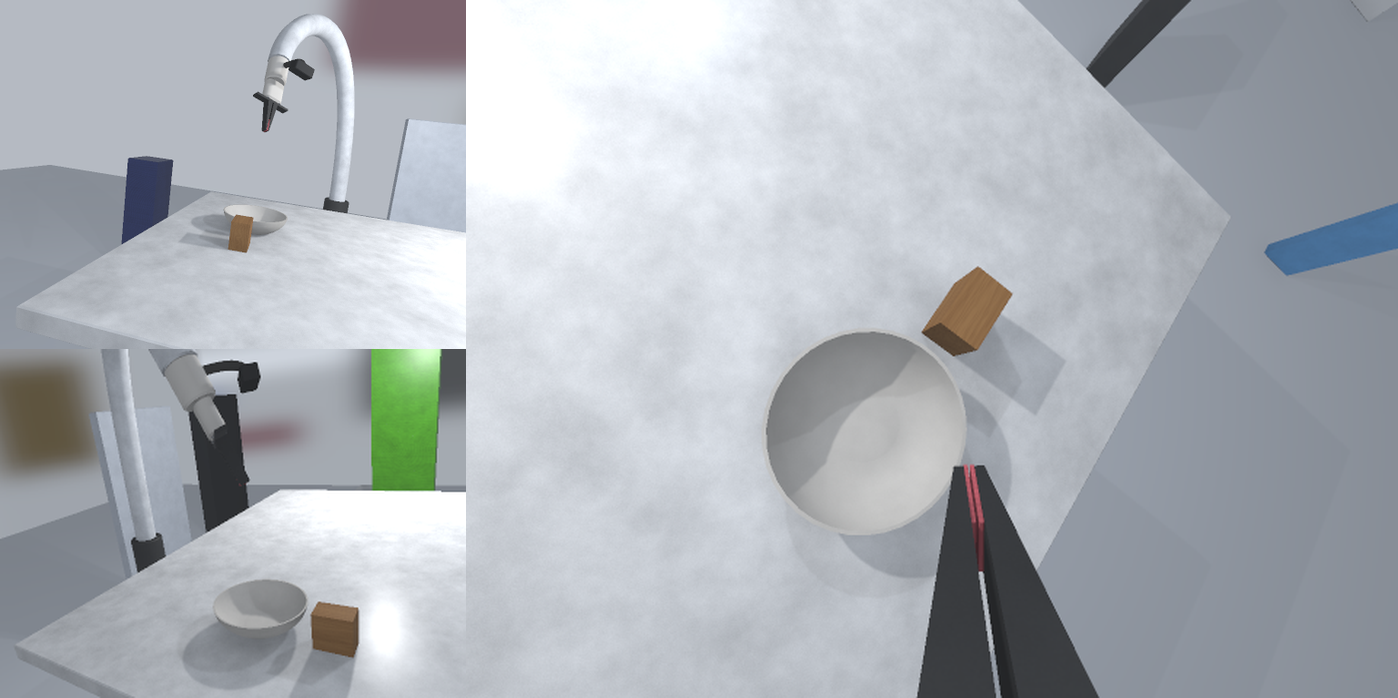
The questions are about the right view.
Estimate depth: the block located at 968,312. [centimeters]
The depth is 34.1 cm.
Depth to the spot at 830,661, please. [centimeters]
Roughly 33.9 cm.
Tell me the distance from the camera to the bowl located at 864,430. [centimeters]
Roughly 36.1 cm.
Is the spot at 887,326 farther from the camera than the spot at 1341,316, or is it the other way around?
The spot at 1341,316 sits farther back.
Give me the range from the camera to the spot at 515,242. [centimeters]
I'd estimate 30.7 cm.
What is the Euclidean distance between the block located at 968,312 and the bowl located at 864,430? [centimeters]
Around 13.1 cm.
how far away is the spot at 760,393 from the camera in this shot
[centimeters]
Maybe 34.4 cm.
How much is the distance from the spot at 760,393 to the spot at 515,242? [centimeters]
Roughly 20.0 cm.
